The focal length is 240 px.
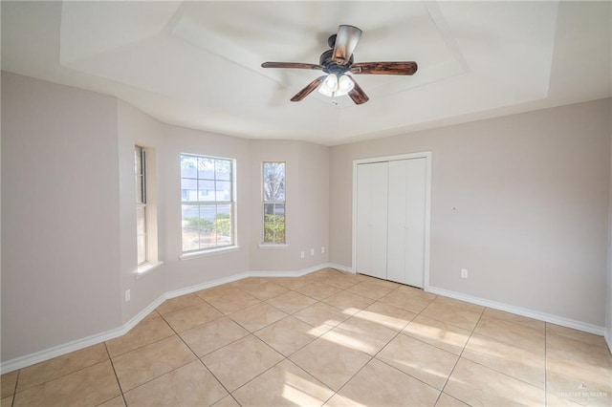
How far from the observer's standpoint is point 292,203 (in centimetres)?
429

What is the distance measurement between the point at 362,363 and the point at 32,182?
3214 mm

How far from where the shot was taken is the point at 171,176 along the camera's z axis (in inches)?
133

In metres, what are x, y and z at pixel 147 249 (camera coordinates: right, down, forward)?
(-2.09, 0.61, 3.20)

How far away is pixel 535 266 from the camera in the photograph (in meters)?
2.82

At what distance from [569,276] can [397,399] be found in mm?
2484

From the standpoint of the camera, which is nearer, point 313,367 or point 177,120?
point 313,367

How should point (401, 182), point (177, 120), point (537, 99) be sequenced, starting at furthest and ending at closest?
point (401, 182), point (177, 120), point (537, 99)

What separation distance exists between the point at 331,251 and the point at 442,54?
11.8 ft

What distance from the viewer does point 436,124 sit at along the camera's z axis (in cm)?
337

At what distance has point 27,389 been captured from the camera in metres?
1.80

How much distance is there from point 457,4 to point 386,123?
1.91 meters

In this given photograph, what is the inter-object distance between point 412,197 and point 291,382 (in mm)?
3006

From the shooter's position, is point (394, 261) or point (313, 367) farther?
point (394, 261)

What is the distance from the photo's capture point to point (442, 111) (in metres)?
3.02

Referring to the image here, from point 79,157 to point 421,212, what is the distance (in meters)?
4.17

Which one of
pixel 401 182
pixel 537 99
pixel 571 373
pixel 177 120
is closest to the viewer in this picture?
pixel 571 373

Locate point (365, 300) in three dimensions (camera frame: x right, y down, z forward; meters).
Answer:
(0.83, 1.35, 3.35)

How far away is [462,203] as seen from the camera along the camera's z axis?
10.9ft

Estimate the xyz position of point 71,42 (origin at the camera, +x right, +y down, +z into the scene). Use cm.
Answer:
(-165, -114, 170)

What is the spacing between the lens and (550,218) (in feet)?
8.98

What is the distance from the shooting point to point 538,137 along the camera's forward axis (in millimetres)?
2787

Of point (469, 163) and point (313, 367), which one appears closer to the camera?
point (313, 367)
